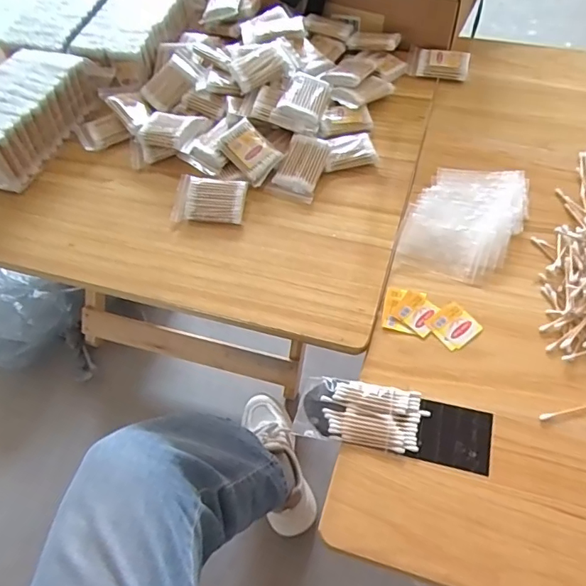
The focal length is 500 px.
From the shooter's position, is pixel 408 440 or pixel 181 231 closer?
pixel 408 440

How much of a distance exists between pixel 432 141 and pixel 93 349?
0.854 metres

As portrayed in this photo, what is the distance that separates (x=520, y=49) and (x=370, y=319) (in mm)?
555

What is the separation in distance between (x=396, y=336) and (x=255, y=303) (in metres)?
0.162

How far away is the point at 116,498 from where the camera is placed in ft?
1.531

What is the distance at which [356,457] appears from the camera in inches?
18.75

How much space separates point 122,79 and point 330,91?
0.320m

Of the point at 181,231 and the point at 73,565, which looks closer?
the point at 73,565

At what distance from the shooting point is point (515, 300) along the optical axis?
1.830ft

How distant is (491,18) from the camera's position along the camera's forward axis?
1.709m

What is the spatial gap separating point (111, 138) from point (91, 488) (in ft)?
1.603

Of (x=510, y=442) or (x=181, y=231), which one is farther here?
(x=181, y=231)

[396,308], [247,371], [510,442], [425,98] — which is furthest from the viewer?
[247,371]

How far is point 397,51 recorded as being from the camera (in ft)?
2.570

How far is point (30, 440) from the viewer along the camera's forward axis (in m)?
1.070

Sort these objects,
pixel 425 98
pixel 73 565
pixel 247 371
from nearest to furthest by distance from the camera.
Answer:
pixel 73 565, pixel 425 98, pixel 247 371

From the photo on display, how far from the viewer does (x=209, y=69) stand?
0.744m

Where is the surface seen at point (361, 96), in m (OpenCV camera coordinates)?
(0.096, -0.277, 0.710)

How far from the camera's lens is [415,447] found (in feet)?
1.558

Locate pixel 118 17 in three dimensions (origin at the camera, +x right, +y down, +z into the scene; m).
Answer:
(-0.274, -0.433, 0.792)

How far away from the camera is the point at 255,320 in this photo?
1.862 feet

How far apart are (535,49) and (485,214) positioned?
380mm

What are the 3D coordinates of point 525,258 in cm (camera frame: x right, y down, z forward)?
(26.9, -4.0, 58.3)
